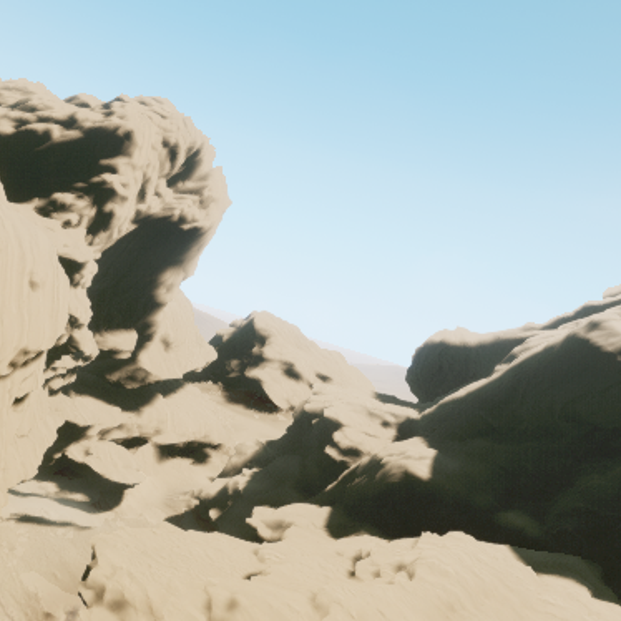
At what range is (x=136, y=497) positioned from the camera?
64408 mm

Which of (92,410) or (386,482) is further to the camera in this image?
(92,410)

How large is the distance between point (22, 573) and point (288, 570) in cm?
3149

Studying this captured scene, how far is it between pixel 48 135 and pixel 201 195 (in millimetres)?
19720

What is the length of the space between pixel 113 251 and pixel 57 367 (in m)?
14.8

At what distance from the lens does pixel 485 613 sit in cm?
3079

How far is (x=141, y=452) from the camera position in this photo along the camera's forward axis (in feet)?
235

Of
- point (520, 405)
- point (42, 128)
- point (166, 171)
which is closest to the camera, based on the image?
point (42, 128)

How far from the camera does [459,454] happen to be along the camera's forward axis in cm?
5198

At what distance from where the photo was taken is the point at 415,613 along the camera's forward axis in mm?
28799

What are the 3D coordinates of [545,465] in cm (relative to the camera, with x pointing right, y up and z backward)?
(1970, -1340, -4911)

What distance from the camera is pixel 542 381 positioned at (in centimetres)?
5391

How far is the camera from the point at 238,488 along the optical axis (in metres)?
61.3

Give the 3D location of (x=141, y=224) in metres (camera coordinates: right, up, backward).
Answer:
(-19.90, 9.95, -59.67)

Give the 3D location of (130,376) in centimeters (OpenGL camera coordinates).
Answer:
(-2642, -951, -7394)

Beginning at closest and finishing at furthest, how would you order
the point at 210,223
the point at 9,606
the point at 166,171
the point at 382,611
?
the point at 382,611 → the point at 9,606 → the point at 166,171 → the point at 210,223

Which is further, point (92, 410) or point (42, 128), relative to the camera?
point (92, 410)

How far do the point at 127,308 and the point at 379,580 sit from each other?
161 ft

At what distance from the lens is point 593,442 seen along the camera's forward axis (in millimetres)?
48221

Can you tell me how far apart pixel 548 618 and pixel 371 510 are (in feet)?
59.5

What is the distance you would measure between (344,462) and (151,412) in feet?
107

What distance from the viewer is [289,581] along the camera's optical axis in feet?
104

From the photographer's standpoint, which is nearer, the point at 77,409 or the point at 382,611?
the point at 382,611
